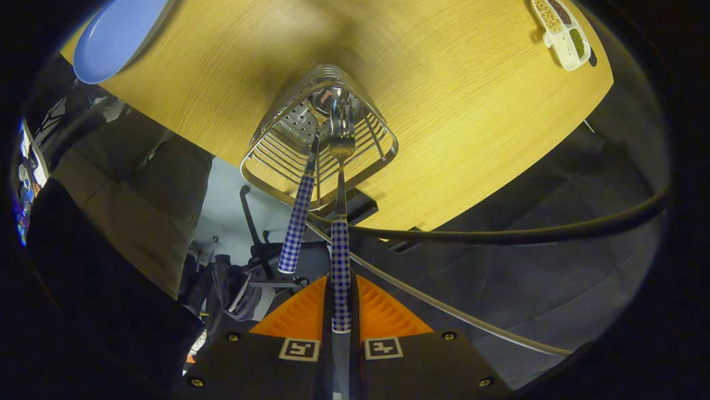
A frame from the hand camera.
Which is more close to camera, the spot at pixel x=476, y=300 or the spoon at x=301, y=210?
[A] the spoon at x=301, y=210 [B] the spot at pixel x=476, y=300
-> [A] the spoon at x=301, y=210
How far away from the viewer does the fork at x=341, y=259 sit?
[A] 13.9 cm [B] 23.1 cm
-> [A] 13.9 cm
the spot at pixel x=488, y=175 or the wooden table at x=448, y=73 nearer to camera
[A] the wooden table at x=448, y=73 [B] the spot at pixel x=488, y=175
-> [A] the wooden table at x=448, y=73
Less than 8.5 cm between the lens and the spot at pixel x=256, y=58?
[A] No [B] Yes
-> [A] No
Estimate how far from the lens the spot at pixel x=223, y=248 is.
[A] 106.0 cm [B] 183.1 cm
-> [B] 183.1 cm
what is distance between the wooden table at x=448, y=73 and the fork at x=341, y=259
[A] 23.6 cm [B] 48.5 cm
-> [A] 23.6 cm
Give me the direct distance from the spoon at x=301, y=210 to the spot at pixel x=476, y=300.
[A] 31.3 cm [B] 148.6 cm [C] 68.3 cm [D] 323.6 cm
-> [C] 68.3 cm
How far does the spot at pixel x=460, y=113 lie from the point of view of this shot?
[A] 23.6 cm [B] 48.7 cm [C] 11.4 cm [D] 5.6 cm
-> [A] 23.6 cm
